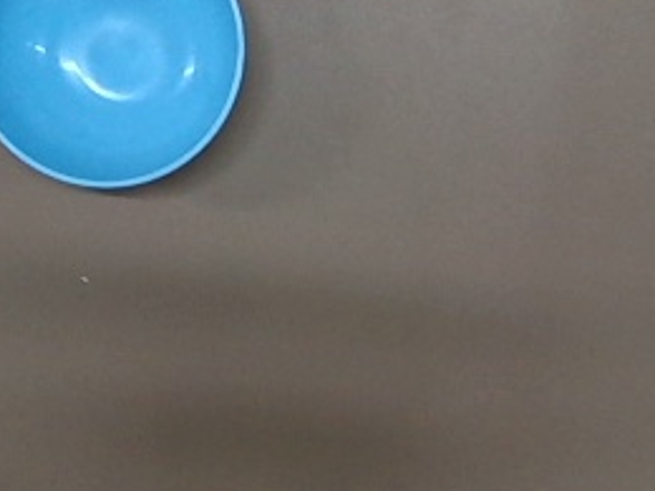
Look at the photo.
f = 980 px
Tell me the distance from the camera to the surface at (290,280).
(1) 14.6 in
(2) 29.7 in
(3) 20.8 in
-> 3
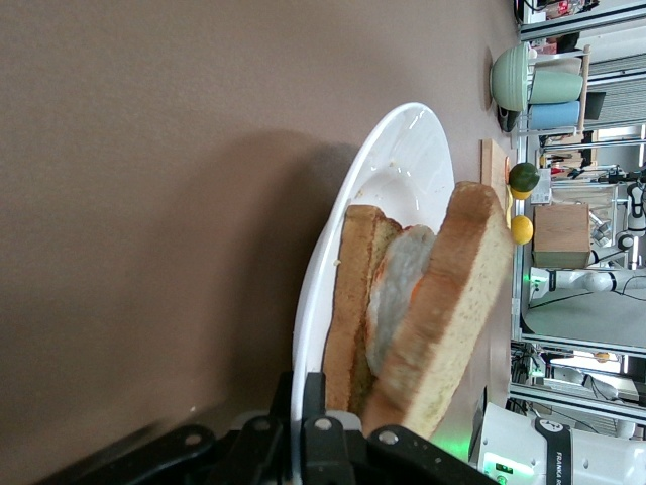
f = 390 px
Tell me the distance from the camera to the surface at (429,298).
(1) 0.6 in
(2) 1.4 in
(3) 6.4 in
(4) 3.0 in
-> 3
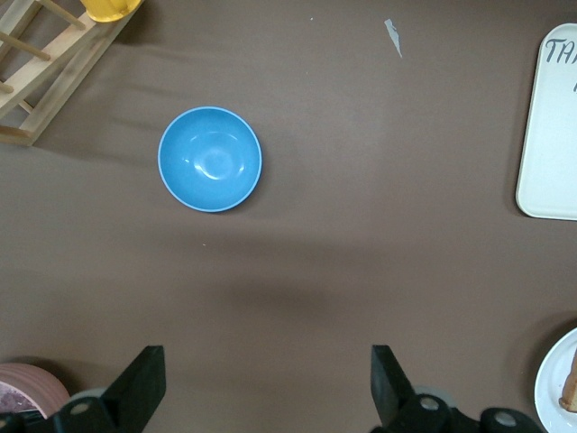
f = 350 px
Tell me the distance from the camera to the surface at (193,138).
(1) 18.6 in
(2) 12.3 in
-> 1
